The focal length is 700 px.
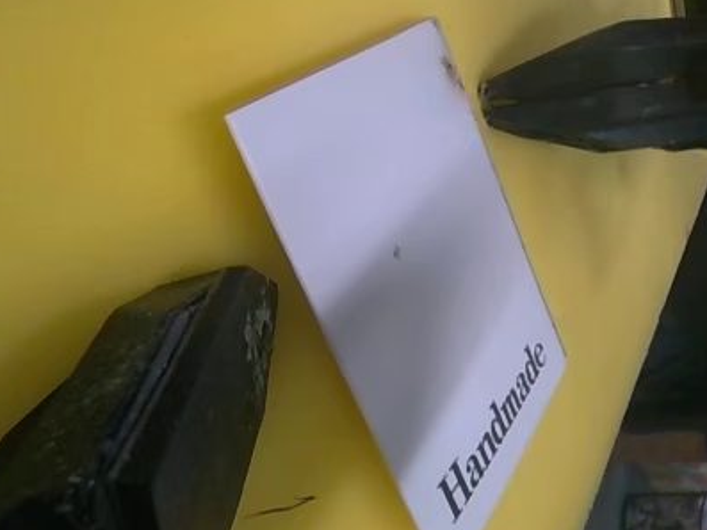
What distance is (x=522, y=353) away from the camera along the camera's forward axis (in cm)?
14.2

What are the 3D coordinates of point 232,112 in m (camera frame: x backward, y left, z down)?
(-0.091, 0.015, -0.019)

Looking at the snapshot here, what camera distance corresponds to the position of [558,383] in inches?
6.25

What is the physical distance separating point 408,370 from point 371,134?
0.038 metres

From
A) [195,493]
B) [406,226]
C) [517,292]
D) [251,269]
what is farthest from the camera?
[517,292]

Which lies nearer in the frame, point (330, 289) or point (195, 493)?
point (195, 493)

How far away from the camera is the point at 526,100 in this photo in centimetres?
15.0

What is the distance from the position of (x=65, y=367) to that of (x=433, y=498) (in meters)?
0.061

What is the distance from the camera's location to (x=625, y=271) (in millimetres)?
206

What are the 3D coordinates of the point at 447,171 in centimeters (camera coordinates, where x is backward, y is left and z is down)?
(-12.8, -1.8, -1.7)

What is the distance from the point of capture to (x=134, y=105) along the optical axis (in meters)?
0.085

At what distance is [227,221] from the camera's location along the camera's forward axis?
93mm

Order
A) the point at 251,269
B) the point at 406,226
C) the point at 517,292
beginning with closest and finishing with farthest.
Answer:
the point at 251,269, the point at 406,226, the point at 517,292

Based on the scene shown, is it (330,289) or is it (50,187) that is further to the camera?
(330,289)

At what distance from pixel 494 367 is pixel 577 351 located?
49 millimetres

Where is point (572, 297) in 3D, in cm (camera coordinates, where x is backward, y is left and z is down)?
(-17.1, -5.5, 0.8)

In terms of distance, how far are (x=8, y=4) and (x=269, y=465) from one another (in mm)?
61

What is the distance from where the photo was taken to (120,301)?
8.2 cm

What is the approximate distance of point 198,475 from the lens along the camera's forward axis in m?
0.071

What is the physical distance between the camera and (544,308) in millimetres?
153

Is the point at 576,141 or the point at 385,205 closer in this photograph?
the point at 385,205

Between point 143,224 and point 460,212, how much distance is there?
0.063 meters

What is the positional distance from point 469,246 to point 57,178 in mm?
75
